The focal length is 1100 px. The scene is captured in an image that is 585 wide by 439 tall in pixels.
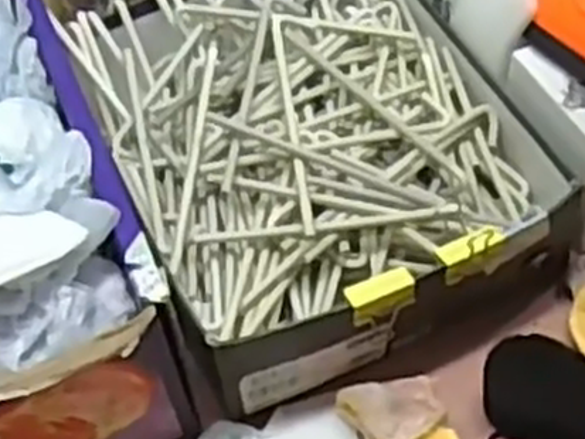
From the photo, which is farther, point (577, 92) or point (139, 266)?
point (577, 92)

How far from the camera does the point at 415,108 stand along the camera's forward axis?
2.575ft

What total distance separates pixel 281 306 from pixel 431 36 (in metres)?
0.242

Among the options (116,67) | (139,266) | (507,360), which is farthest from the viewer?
(116,67)

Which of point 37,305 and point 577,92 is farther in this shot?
point 577,92

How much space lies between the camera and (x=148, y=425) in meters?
0.673

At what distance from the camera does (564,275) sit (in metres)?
0.738

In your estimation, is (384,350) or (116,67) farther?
(116,67)

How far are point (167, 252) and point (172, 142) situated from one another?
0.336ft

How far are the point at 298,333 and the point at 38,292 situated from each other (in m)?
0.154

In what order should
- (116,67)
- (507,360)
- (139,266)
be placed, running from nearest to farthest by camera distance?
(139,266), (507,360), (116,67)

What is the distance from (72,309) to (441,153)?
0.268m

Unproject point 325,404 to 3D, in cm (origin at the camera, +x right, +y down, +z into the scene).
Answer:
(2.1, 11.9, 70.7)

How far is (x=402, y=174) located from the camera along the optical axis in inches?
28.99

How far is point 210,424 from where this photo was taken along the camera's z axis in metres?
0.707

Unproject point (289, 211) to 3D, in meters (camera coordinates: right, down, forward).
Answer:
(-0.002, -0.005, 0.715)

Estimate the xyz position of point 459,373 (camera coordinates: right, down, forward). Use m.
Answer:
(0.108, 0.100, 0.708)

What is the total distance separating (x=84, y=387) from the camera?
2.023 ft

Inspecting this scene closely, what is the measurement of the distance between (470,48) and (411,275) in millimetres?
198

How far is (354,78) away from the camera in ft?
2.630

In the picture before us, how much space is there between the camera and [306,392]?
0.702 metres

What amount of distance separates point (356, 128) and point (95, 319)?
0.246 metres

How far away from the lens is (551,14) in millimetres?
712
